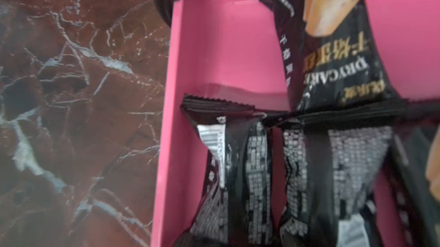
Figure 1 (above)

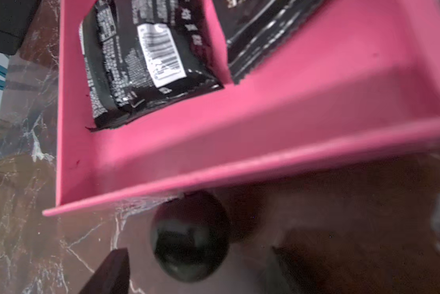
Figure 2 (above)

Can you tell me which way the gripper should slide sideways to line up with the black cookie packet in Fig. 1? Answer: Right
